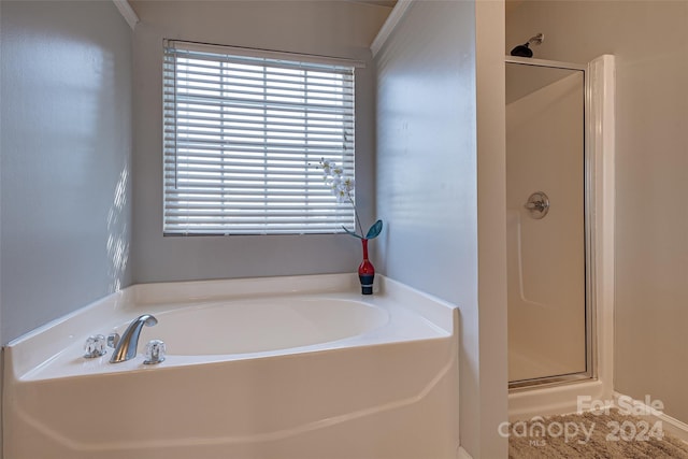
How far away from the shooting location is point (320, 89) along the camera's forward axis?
2.16 m

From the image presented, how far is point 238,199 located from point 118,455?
1.37 meters

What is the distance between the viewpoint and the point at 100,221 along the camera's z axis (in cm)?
151

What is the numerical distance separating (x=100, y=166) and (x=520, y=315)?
260cm

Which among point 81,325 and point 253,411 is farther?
point 81,325

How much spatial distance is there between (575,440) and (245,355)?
1.55 meters

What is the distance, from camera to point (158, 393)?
3.33ft

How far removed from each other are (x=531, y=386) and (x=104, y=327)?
211 centimetres

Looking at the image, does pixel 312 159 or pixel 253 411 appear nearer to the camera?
pixel 253 411

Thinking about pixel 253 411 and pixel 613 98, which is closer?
pixel 253 411

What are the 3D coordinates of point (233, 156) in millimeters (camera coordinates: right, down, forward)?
(-689, -457, 2020)

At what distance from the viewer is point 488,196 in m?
1.21

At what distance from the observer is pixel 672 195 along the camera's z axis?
1508 mm

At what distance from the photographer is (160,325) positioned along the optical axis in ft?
5.50

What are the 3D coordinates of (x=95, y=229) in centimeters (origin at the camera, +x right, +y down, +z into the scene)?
(-113, 0, 146)

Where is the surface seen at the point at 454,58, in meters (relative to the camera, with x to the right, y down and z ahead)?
(0.46, -0.71, 1.34)

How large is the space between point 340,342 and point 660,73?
1.98 meters

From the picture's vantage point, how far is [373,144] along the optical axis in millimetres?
2250

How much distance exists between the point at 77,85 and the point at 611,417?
2.95m

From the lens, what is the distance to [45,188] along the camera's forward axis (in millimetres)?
1146

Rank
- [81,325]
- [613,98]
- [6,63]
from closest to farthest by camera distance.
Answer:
[6,63], [81,325], [613,98]

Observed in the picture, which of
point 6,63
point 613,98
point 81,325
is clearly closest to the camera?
point 6,63

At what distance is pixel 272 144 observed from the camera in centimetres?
208
